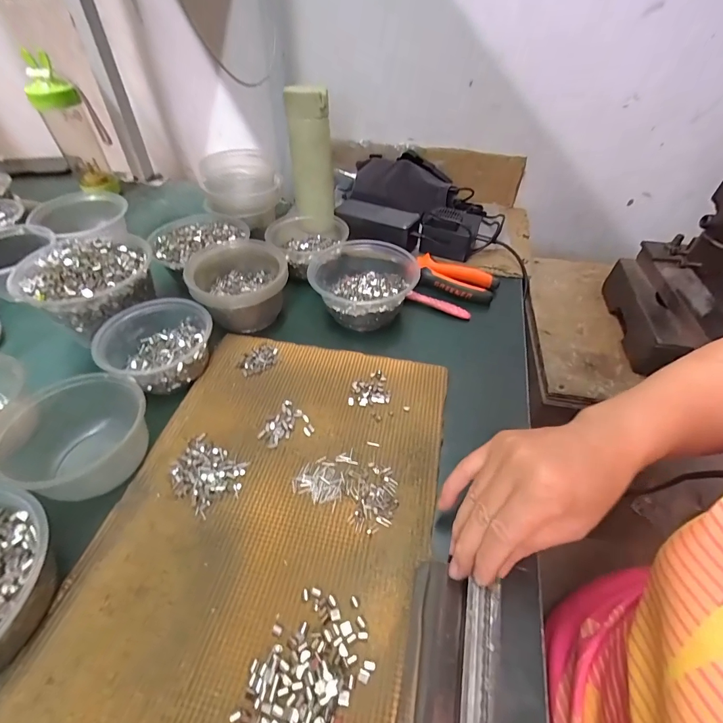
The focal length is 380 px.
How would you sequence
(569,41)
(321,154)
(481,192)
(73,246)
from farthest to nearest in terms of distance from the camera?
(569,41), (481,192), (321,154), (73,246)

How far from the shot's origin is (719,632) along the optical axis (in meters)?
0.183

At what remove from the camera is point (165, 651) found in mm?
254

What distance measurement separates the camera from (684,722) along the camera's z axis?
0.176 meters

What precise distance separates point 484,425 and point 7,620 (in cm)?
49.4

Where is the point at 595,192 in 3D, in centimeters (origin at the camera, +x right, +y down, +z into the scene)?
(41.0, -29.5, 66.6)

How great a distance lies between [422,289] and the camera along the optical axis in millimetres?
532

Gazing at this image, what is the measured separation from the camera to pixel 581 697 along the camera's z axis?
0.272 metres

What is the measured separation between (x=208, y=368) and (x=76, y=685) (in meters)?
0.270

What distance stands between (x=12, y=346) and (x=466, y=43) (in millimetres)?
718

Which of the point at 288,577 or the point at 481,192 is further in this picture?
the point at 481,192

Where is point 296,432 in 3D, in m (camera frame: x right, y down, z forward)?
(-0.063, 0.069, 0.369)

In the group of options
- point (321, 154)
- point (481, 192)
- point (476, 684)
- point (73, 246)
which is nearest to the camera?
point (476, 684)

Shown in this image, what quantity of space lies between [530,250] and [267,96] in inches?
19.46

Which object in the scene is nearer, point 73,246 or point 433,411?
point 433,411

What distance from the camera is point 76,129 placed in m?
0.642

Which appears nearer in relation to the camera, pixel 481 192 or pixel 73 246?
pixel 73 246

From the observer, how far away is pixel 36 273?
42.0 centimetres

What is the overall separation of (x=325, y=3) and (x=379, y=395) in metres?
0.741

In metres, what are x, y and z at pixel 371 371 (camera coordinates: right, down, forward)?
(0.010, 0.011, 0.419)

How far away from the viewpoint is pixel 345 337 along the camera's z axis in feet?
1.634

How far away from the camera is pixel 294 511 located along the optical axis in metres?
0.319

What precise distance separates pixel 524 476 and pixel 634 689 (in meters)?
0.127
